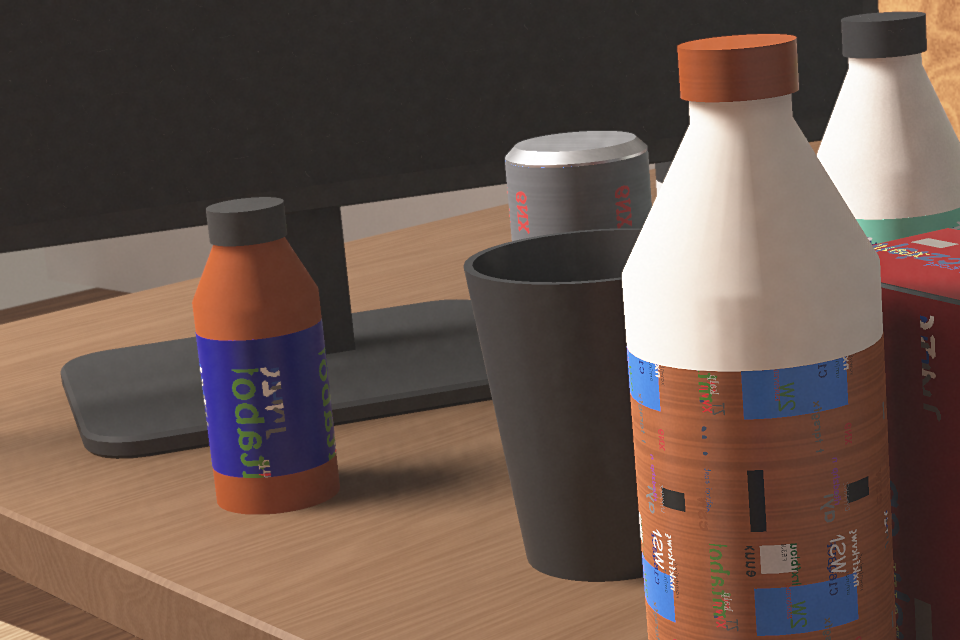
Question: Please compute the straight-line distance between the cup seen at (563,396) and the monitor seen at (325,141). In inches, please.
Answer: 12.6 in.

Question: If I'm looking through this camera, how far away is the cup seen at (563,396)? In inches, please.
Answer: 26.1 in.

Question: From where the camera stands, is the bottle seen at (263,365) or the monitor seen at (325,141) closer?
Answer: The bottle.

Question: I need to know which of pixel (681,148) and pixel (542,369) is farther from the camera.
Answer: Pixel (542,369).

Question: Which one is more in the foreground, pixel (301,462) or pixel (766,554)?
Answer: Pixel (766,554).

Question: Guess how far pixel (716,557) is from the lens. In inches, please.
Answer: 20.3 in.

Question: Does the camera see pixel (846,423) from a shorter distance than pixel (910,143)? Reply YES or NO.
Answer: YES.

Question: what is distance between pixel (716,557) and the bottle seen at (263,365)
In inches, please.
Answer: 11.6 in.

